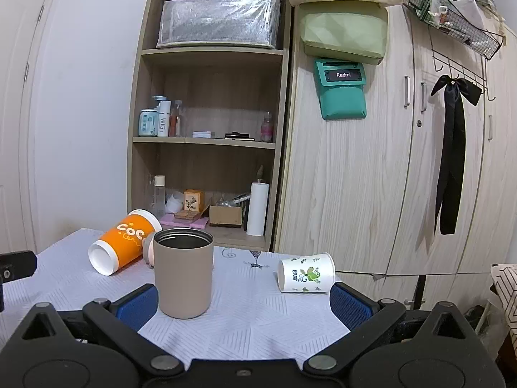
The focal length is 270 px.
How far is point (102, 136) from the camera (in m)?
1.159
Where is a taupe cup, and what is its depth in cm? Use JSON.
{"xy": [181, 251], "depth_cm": 30.5}
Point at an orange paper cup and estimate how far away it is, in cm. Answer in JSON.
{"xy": [120, 246], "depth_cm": 42.2}
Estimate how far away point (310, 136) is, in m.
0.718
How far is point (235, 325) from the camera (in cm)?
34.2
